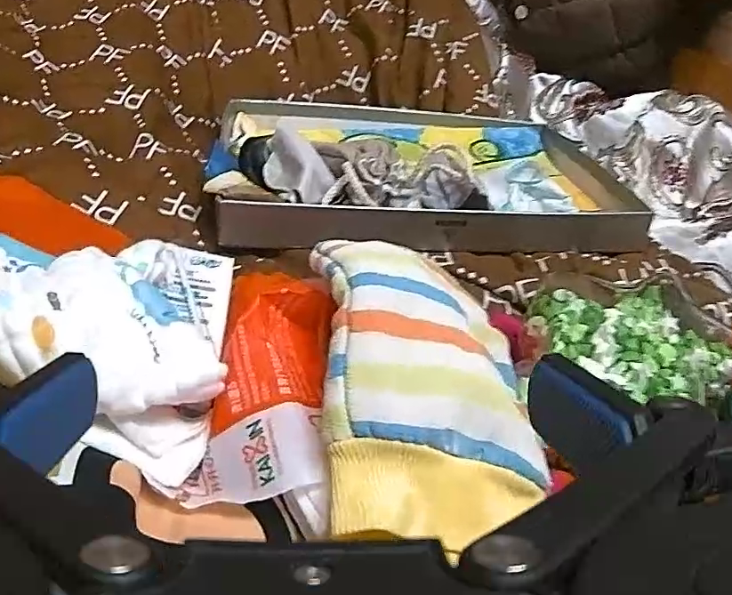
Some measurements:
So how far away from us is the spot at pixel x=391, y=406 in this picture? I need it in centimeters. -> 23.6 centimeters.
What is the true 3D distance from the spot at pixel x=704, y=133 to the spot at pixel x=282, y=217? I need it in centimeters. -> 49.0 centimeters.
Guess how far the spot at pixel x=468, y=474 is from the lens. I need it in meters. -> 0.238 meters.
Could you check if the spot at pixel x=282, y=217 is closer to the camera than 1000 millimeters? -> Yes.
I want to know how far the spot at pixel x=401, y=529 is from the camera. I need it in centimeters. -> 22.2 centimeters.
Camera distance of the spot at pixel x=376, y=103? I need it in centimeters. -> 69.2 centimeters.
